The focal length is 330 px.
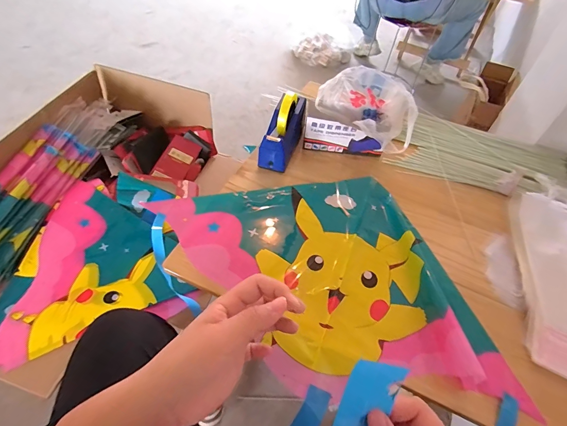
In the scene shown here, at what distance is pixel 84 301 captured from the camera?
0.850 meters

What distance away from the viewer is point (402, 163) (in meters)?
0.901

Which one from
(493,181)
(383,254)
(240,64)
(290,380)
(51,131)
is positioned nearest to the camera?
(290,380)

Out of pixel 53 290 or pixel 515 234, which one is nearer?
pixel 515 234

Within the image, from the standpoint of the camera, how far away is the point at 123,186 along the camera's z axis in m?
0.994

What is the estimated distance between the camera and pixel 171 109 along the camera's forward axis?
1174 mm

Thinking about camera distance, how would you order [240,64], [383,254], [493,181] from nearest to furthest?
[383,254]
[493,181]
[240,64]

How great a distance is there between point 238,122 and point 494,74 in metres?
1.386

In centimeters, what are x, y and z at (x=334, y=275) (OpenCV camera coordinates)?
(10.4, 12.5, 67.5)

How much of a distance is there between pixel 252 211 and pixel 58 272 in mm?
562

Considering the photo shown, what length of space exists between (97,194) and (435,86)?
7.136 feet

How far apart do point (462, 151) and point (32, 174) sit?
3.849ft

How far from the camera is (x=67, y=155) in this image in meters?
0.973

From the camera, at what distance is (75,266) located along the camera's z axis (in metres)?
0.898

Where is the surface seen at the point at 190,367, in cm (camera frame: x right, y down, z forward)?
(-7.3, 12.0, 26.0)

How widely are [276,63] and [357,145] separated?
1.805 meters

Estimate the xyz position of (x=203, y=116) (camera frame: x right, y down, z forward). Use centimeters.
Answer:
(-27.8, -33.6, 116.3)

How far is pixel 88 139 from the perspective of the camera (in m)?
1.016

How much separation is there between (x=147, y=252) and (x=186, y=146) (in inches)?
16.22

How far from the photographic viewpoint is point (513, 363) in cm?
62.6

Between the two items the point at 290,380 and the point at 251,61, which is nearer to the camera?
the point at 290,380

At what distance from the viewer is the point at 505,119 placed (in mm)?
1300
